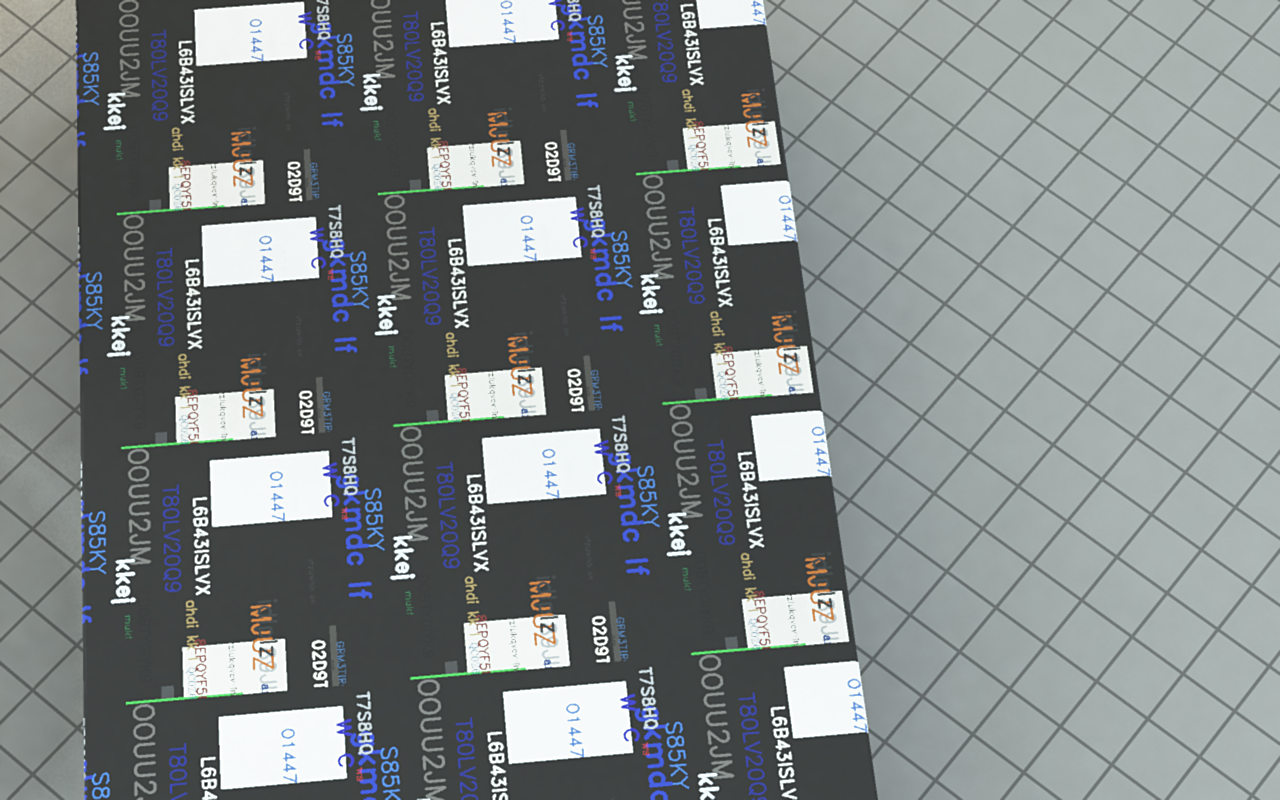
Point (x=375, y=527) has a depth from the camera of 57.1 cm.
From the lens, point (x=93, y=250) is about 59.9 cm away.
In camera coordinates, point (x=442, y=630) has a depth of 56.1 cm.
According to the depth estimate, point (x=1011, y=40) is 70.3 cm from the camera.
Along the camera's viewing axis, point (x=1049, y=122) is 69.2 cm out.
